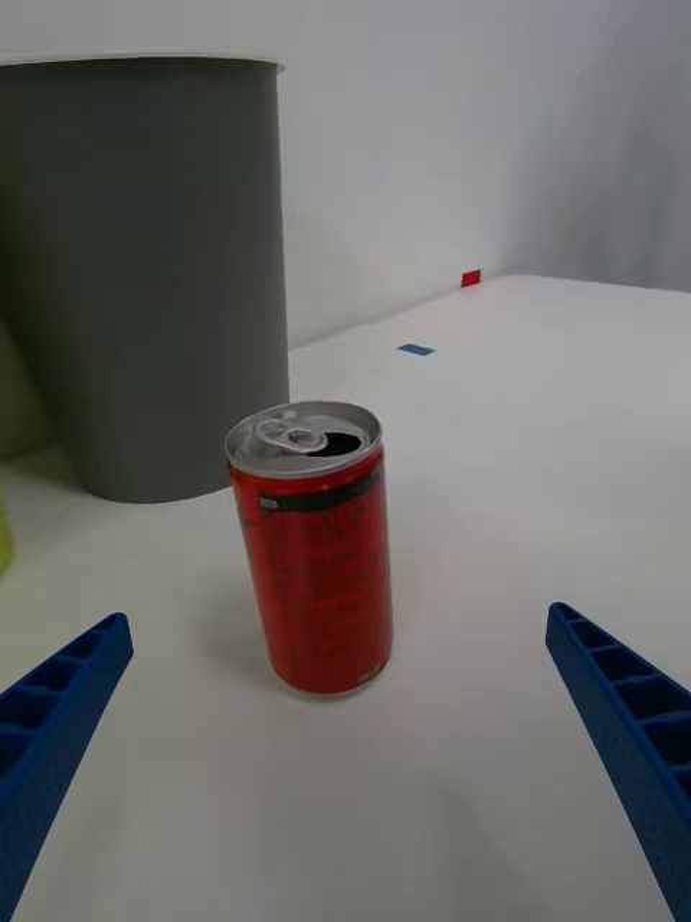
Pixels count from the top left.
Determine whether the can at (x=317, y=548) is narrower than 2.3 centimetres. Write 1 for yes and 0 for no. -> 0
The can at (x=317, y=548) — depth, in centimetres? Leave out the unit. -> 18.0
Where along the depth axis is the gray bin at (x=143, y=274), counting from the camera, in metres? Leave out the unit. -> 0.282
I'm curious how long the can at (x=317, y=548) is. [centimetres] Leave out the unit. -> 11.2
